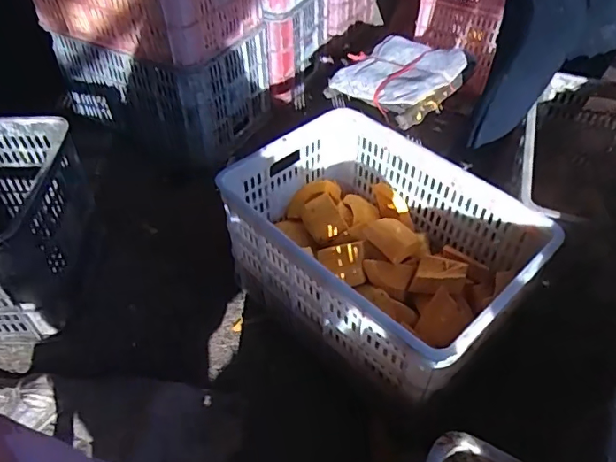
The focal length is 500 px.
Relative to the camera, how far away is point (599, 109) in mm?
1295

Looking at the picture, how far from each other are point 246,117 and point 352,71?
429mm

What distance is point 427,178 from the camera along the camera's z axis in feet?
3.350

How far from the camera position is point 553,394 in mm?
851

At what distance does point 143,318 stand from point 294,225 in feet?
1.644

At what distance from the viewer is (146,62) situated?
1.281 m

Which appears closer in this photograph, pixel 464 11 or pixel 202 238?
pixel 202 238

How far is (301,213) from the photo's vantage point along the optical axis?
1122 millimetres

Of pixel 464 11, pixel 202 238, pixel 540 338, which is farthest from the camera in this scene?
pixel 464 11

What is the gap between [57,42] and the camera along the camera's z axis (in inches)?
54.47

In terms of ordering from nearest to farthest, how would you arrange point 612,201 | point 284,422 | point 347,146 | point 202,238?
1. point 284,422
2. point 347,146
3. point 202,238
4. point 612,201

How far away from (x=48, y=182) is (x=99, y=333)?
1.324ft

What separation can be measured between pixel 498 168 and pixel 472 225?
294 millimetres

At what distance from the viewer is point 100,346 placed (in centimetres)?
129.8

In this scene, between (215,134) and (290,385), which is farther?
(215,134)

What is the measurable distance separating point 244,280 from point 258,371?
0.667 ft

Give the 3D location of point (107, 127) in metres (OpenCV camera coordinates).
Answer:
(-0.595, -0.306, 1.486)

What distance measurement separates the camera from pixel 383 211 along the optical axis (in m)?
1.132

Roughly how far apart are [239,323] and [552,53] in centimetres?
83.4

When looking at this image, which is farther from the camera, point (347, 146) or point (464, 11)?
point (464, 11)

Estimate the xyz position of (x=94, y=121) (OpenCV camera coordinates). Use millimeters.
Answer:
(-657, -336, 1538)

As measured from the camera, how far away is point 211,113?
4.510 ft

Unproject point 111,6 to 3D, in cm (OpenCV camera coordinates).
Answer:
(-50.2, -57.2, 127.6)
